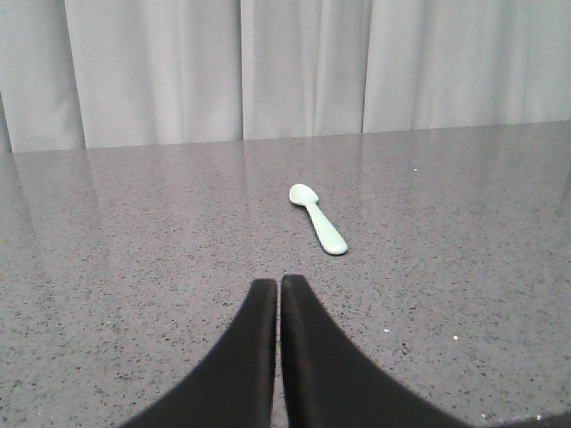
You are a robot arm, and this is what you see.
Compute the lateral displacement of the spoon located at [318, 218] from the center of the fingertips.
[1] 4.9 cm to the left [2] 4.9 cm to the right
2
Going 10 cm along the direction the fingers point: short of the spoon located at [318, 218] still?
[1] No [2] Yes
2
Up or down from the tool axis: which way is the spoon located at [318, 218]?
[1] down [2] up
1
